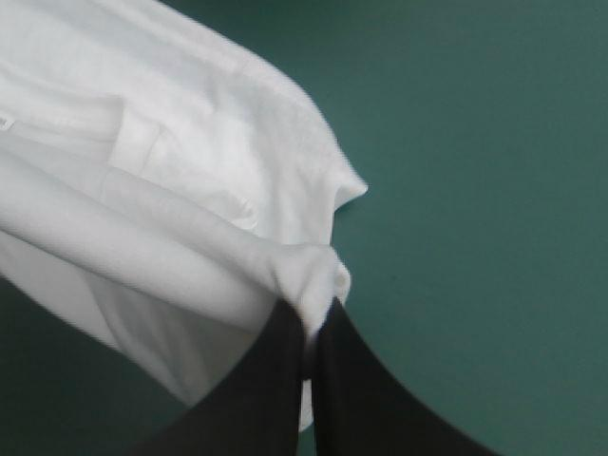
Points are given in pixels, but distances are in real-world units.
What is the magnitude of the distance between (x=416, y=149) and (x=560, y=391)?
0.16m

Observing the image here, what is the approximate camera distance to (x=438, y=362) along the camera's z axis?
262mm

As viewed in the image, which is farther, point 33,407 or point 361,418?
point 33,407

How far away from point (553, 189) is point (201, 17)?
233 millimetres

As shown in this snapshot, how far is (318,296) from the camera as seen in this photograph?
0.372 ft

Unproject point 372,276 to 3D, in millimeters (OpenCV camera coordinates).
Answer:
(40, 40, 266)

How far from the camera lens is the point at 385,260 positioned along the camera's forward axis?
10.57 inches

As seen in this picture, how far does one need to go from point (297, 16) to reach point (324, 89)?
0.05 metres

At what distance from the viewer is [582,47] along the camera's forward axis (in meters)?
0.30

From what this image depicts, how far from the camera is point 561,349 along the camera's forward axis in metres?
0.27

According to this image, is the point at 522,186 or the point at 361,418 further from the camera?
the point at 522,186

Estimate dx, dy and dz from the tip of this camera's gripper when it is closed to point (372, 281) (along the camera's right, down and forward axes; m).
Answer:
(0.038, 0.011, 0.144)

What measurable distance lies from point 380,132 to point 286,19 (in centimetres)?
9.0

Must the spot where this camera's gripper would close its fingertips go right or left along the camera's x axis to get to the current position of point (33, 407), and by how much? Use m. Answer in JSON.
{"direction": "left", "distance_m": 0.138}

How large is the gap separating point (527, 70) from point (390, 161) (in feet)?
0.34

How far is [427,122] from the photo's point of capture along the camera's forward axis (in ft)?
0.92

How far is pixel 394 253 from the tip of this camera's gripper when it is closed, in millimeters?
156

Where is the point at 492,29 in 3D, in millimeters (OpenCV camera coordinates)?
(118, -109, 294)

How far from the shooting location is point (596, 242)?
0.28m

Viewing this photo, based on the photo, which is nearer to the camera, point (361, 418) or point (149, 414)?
point (361, 418)

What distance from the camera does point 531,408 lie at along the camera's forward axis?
0.26 m

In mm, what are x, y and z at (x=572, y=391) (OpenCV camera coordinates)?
(150, 104, 264)

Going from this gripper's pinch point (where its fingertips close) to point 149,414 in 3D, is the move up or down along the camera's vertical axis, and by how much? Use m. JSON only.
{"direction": "down", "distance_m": 0.075}

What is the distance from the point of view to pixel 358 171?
0.28 meters
